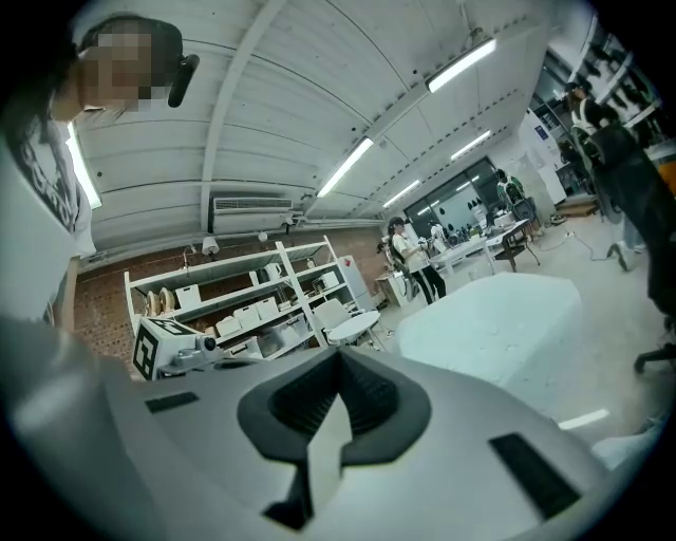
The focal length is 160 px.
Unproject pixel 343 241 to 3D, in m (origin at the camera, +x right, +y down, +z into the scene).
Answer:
(0.152, -0.769, 4.514)

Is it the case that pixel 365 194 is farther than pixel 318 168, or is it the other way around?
pixel 365 194

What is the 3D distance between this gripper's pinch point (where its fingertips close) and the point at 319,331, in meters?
2.265

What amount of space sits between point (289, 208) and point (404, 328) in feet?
8.827

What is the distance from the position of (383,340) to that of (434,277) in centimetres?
113.8

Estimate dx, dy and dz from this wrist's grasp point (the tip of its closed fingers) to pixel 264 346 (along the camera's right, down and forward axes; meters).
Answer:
(-0.891, 0.895, 1.615)

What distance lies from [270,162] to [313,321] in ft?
7.710

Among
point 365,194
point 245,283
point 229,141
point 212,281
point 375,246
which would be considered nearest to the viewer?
point 229,141

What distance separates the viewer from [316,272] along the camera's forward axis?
272.5 cm

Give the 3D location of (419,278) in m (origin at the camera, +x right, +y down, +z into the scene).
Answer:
(1.020, 0.128, 1.865)

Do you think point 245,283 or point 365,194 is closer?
point 245,283

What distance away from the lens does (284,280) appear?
7.178 feet

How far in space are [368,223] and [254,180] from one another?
12.178 feet

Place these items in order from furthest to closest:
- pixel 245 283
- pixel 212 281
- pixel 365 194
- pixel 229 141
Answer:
pixel 365 194 > pixel 245 283 > pixel 212 281 > pixel 229 141

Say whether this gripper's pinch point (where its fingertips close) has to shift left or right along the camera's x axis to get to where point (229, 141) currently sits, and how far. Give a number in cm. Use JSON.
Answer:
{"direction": "left", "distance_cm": 121.9}

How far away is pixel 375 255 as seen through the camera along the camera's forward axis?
17.320ft

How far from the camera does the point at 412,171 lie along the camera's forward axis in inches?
133.09

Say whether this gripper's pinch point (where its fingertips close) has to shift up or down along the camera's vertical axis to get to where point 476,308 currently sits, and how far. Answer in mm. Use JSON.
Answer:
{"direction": "down", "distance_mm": 97}

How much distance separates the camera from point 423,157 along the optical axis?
3.107m

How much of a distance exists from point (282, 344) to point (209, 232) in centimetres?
215.9

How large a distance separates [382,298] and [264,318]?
3506 mm

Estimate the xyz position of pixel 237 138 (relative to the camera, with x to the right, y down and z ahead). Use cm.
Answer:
(-114.9, -146.7, 132.4)

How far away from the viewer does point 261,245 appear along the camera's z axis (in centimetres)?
288.7

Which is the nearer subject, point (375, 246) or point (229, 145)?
point (229, 145)

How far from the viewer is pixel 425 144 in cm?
272.1

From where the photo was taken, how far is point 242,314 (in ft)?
5.517

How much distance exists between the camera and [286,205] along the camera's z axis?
2.619m
